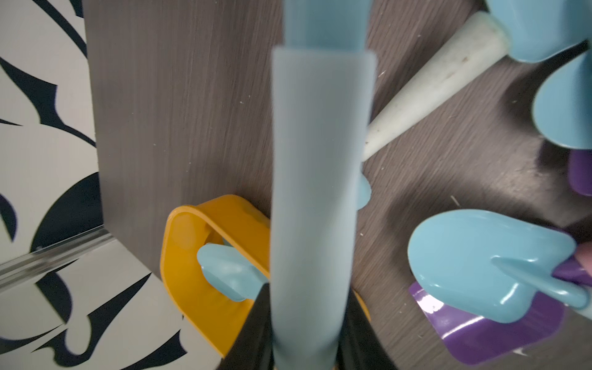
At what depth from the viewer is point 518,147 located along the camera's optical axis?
0.132 meters

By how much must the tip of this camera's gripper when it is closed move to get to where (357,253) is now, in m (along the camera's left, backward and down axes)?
(-0.055, -0.106, 0.018)

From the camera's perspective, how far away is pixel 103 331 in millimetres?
387

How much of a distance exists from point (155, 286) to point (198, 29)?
0.505 metres

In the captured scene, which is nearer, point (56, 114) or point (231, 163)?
point (231, 163)

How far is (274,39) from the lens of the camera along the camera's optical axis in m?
0.183

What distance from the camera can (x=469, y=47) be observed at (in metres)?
0.104

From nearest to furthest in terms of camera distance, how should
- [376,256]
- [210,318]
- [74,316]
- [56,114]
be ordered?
[376,256]
[210,318]
[56,114]
[74,316]

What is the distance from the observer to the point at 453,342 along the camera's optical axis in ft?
0.515

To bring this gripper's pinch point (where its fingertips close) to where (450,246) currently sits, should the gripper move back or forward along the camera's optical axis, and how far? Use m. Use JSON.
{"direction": "forward", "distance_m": 0.046}

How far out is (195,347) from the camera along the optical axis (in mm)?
413

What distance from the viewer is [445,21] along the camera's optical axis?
132 mm

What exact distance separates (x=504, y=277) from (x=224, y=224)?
218 millimetres

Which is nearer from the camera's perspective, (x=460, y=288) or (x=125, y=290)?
(x=460, y=288)

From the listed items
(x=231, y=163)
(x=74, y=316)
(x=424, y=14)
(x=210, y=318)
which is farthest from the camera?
(x=74, y=316)

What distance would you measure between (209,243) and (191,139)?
12.3cm

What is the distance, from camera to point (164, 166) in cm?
30.1

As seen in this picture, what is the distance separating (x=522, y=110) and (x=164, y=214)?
425mm

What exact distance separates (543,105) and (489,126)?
0.026 meters

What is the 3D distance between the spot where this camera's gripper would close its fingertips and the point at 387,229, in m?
0.116

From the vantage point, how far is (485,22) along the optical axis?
10.1 cm

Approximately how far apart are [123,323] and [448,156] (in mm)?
593

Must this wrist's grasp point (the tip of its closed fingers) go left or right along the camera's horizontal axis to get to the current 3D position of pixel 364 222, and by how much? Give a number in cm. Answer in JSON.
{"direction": "right", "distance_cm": 5.8}

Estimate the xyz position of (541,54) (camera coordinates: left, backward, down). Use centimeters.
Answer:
(-13.1, -11.2, -6.3)

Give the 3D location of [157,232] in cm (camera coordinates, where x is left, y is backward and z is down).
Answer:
(25.0, -36.0, 8.9)

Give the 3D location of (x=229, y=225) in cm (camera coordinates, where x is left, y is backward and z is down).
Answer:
(6.8, -19.8, 4.3)

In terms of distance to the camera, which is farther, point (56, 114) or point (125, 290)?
point (125, 290)
